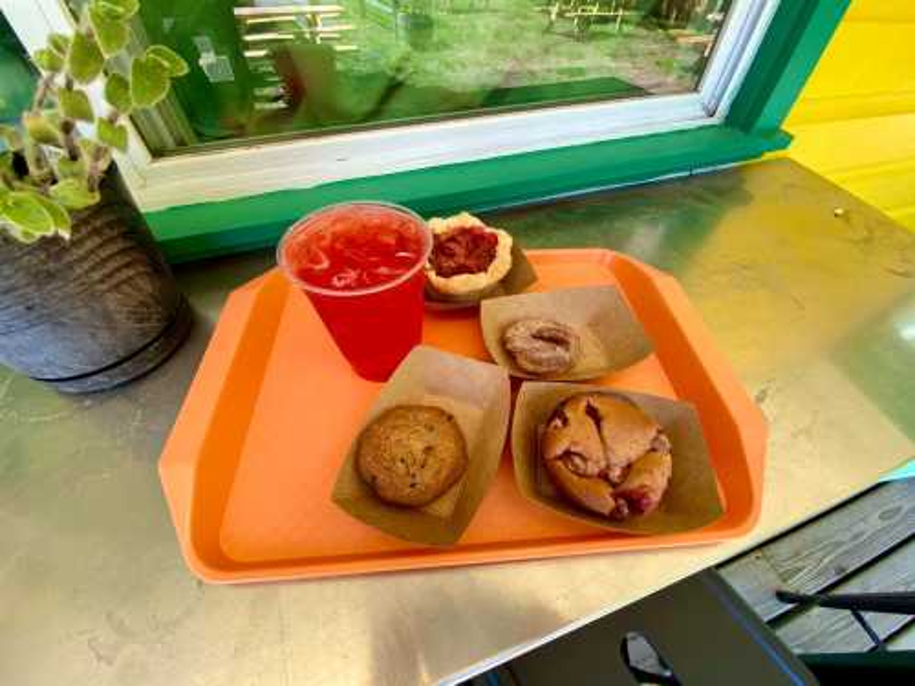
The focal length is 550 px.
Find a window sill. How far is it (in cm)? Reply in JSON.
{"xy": [460, 185], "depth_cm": 54.0}
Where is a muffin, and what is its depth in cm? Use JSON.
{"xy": [412, 454], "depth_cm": 33.7}
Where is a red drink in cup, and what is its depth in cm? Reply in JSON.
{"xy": [363, 278], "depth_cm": 34.9}
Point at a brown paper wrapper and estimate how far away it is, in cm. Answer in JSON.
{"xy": [685, 452], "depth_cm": 35.4}
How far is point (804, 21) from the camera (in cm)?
53.6
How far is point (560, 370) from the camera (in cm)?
39.7
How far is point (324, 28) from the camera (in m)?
0.485
